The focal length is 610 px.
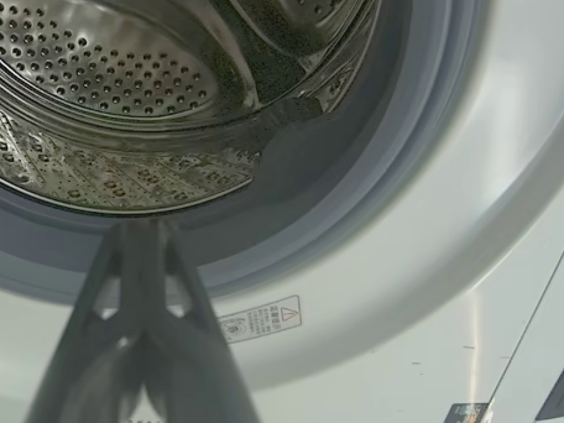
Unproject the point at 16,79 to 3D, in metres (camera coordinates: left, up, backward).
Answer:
(0.316, 0.160, -0.688)

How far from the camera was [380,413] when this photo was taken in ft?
1.409

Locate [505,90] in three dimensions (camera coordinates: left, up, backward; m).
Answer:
(-0.107, 0.059, -0.322)

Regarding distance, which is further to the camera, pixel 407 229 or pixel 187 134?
pixel 187 134

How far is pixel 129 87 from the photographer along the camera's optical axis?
0.722 m

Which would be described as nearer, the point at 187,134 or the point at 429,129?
the point at 429,129

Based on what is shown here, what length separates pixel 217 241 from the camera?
1.240 ft

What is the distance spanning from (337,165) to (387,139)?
33mm

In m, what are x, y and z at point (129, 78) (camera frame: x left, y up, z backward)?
(0.182, 0.162, -0.716)

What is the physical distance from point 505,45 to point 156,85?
0.495 metres

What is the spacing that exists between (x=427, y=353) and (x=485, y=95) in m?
0.164

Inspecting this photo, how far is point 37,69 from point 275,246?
0.474m

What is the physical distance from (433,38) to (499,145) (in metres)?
0.072

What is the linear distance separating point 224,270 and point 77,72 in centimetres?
44.2

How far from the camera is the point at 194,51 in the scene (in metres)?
0.705

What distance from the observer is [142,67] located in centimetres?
70.9

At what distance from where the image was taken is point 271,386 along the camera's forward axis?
0.406 meters

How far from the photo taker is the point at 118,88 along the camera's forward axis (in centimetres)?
72.1

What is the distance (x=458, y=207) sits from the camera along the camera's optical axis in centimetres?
35.7

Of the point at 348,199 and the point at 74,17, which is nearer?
the point at 348,199

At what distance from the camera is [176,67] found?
0.717 m
